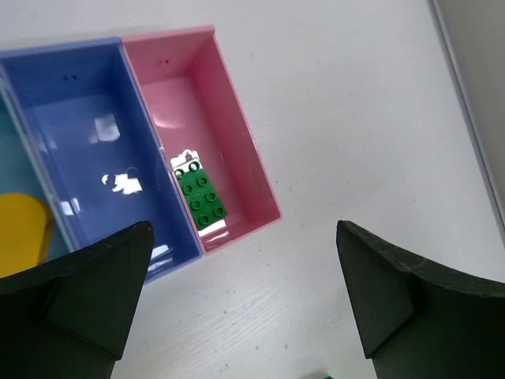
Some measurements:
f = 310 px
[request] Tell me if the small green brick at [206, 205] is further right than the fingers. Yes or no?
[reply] no
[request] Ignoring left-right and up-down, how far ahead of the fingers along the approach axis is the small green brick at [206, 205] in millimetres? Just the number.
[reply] 93
